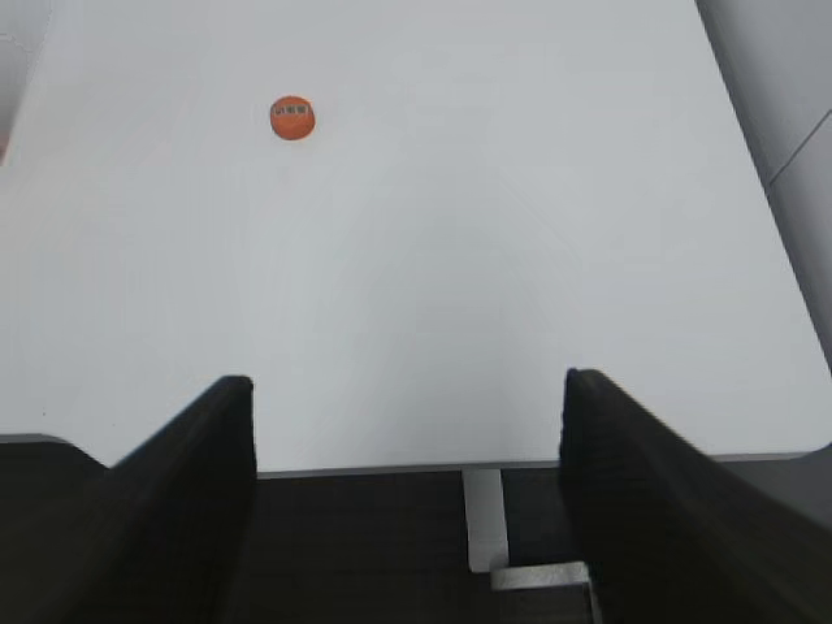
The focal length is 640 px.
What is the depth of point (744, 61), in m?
0.522
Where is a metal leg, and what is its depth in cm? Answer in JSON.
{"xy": [484, 519], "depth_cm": 97.5}
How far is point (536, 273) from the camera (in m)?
0.400
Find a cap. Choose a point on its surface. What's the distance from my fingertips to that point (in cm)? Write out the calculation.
Where the fingertips would meet: pixel (413, 422), depth ≈ 12.1 cm
Cap: pixel (293, 116), depth ≈ 43.6 cm
Ahead = object depth − fingertip depth = 43.6 − 12.1 = 31.5 cm
Right of the fingertips ≈ -8.5 cm
Down from the fingertips ≈ -14.3 cm
Total distance = √(ahead² + right² + down²) = √(31.5² + (-8.5)² + (-14.3)²) = 35.6 cm
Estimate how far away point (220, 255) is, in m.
0.398
